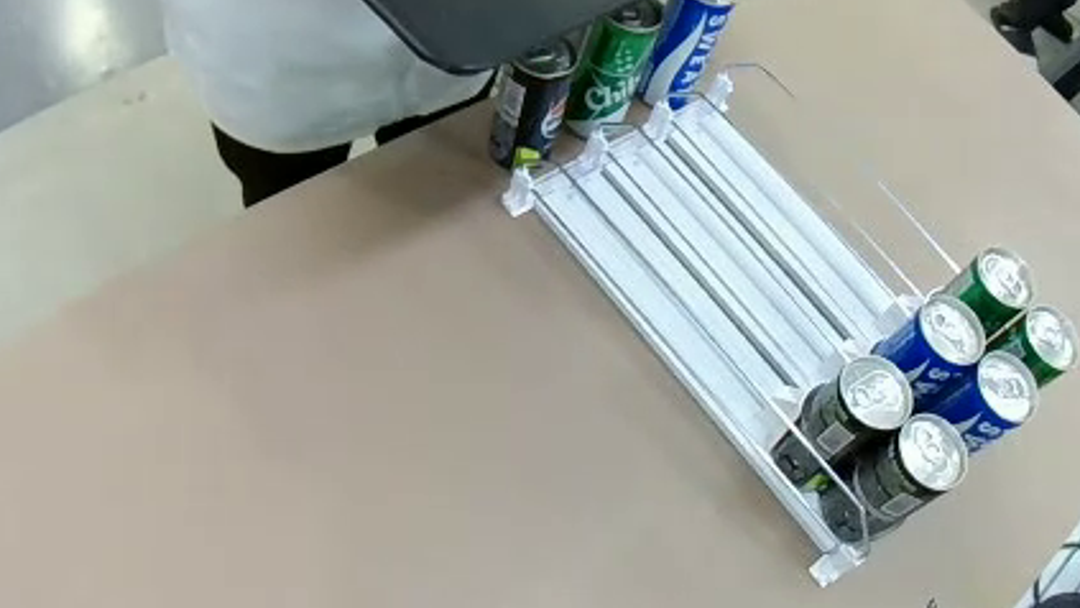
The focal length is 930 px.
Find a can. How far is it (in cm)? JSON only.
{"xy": [532, 90], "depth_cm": 64.1}
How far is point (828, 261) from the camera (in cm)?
76.0
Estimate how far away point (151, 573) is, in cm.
52.9
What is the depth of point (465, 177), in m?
0.71
